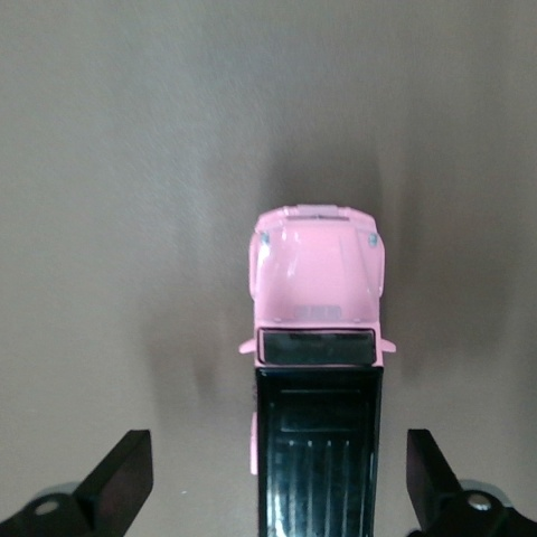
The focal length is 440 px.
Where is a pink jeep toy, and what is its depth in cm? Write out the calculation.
Position in the image: (317, 359)
Opposite edges: (256, 371), (380, 371)
Apparent size = 380 − 256 = 124 px
Actual size ≈ 4.1 cm
Depth = focal length × actual size / apparent size = 440 × 4.1 / 124 = 14.5 cm
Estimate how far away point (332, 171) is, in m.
0.178
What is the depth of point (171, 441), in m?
0.201
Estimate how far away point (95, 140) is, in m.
0.173
